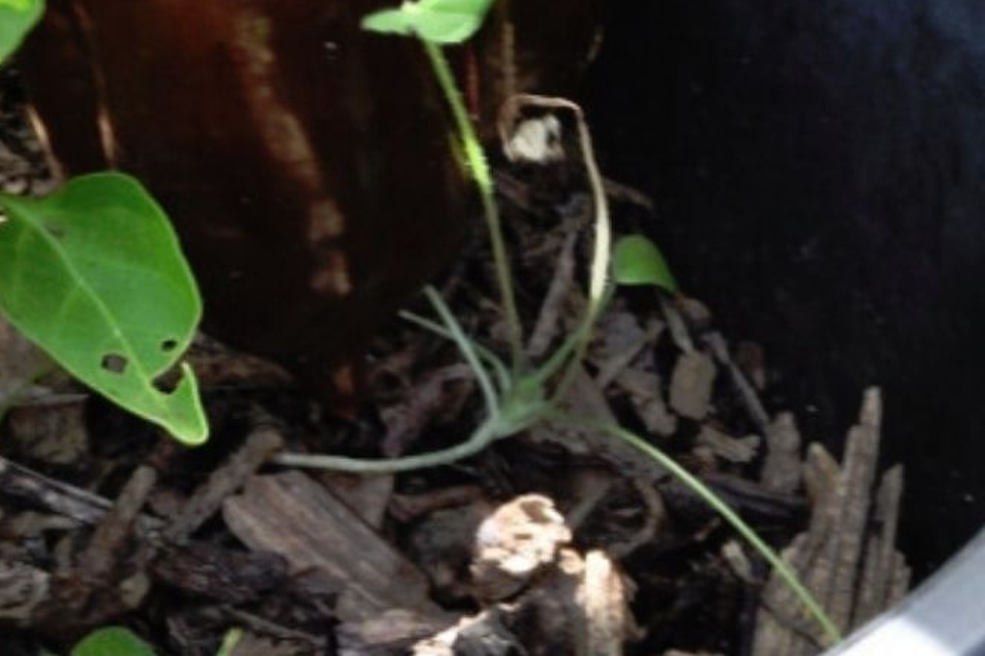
Between the spot at pixel (424, 369) and the leaf with hole near (102, 292), what's the distance (centimetres)? Digits only. 9.5
Need the farther of the spot at pixel (424, 369) and the leaf with hole near (102, 292) from the camera. spot at pixel (424, 369)
Camera-to-spot at pixel (551, 128) range (centimetres)? Digits only. 62.7
Please report the distance between the lens and the spot at pixel (923, 240). (in centimetres) Digits only. 56.5
Let me know the depth of the spot at pixel (800, 250). (in centimetres) Digits only. 59.4
For the log: distance between the spot at pixel (551, 128) and the spot at pixel (923, 240) (centimetres)? Digits only. 7.7
